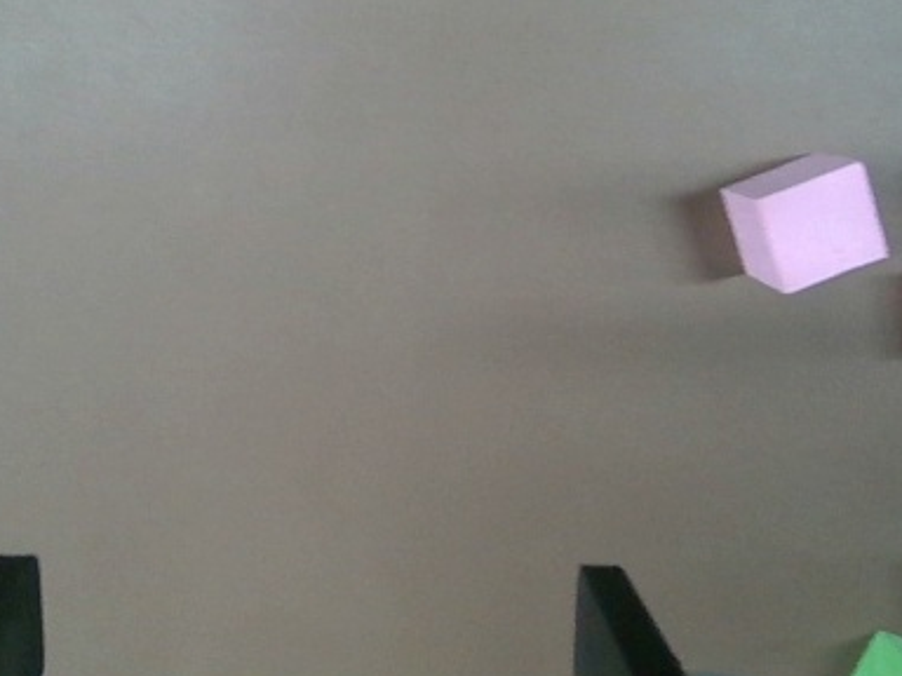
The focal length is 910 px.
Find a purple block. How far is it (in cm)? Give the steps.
Location: (806, 221)
Edge pixels: (786, 165), (825, 281)
Apparent span = sqrt((825 - 786)**2 + (281 - 165)**2) = 122 px
Real span ~ 7.4 cm
Depth = focal length * real span / apparent span = 910 * 7.4 / 122 = 55.2 cm
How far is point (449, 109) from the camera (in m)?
0.577
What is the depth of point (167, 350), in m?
0.610
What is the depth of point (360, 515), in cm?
63.0
